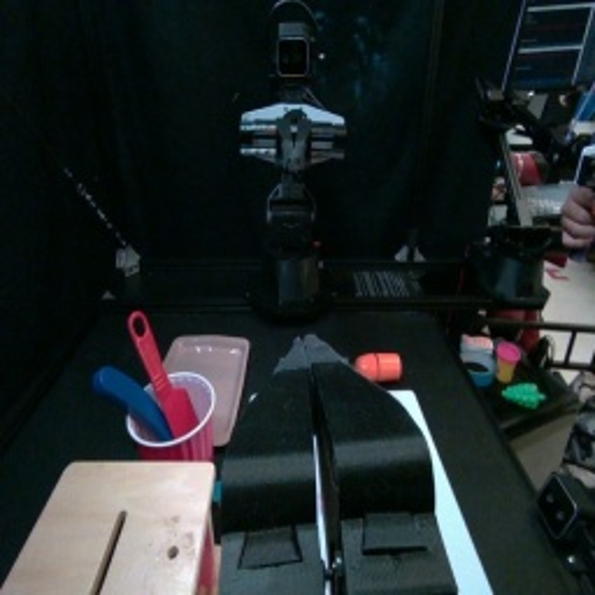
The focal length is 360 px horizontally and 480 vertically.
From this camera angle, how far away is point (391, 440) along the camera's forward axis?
0.253 ft

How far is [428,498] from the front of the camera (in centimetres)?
7.2

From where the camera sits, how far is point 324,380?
0.110 m

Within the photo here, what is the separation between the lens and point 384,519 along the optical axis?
7.2cm

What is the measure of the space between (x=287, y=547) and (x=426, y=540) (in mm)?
27

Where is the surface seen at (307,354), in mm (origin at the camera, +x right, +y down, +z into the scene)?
(4, 15, 129)

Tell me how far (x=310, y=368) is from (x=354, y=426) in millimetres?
38

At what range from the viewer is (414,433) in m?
0.078

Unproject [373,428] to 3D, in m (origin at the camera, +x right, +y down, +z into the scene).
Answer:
(0.017, 0.022, 0.081)

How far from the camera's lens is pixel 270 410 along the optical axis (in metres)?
0.091

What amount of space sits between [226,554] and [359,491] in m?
0.027

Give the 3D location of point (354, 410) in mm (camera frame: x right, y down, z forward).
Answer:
(14, 21, 90)

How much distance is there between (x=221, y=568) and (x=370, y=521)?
0.095 ft

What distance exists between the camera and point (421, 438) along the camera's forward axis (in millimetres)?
76

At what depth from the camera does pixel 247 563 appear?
2.63 inches

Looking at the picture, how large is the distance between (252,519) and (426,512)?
0.035 meters

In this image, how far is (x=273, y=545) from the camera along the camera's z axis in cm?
7.0
